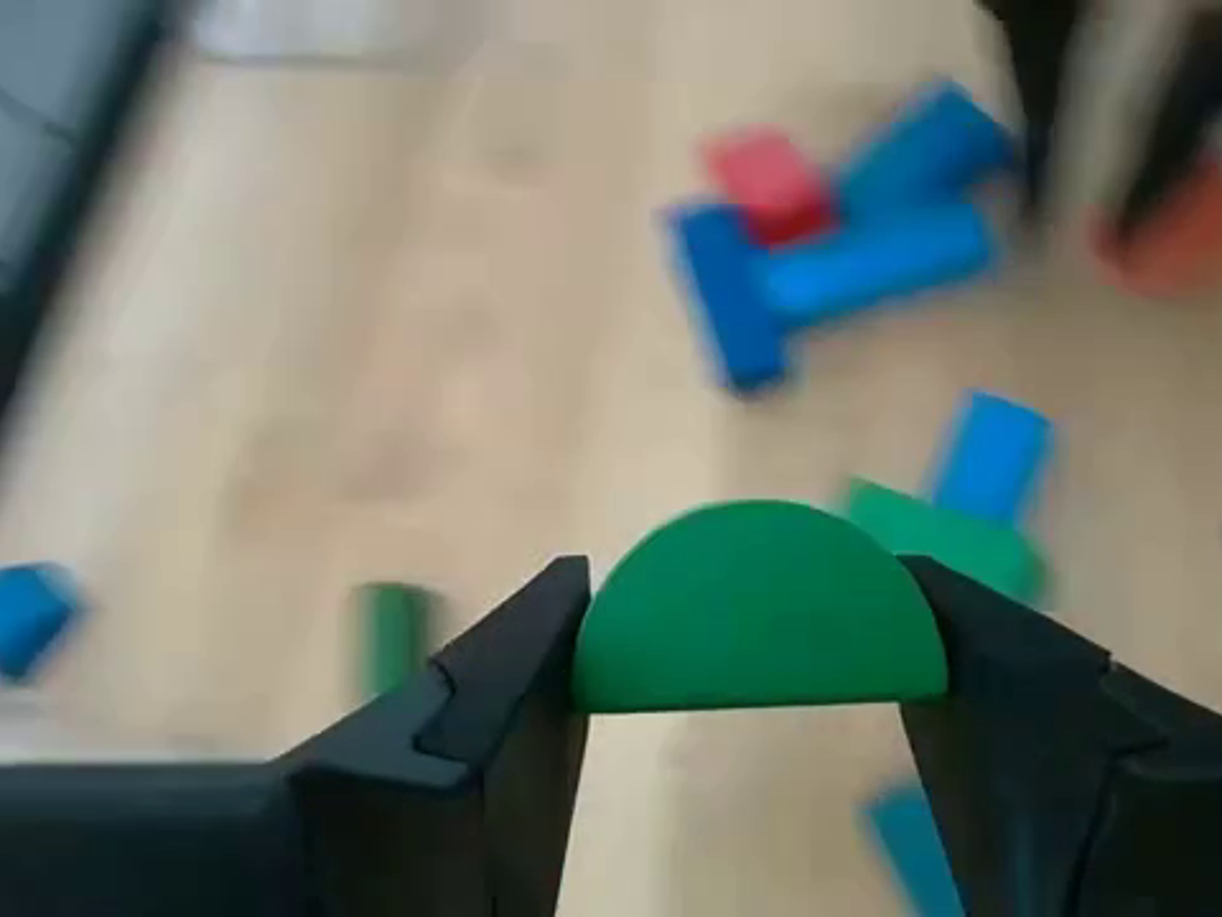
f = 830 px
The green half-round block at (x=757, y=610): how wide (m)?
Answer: 0.021 metres
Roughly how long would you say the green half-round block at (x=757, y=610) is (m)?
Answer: 0.034 metres
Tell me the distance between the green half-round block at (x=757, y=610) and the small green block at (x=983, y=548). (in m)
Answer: 0.158 metres
